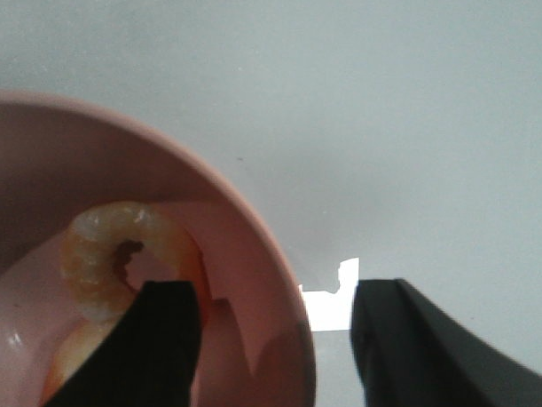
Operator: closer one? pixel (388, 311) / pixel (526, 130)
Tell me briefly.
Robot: pixel (388, 311)
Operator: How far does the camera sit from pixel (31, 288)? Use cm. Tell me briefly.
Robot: Looks like 15.1cm.
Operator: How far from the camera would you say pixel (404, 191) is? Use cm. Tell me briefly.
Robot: About 16.8cm.
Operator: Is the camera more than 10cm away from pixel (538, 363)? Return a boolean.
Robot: true
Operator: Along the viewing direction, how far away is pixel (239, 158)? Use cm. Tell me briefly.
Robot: 16.0cm from the camera.
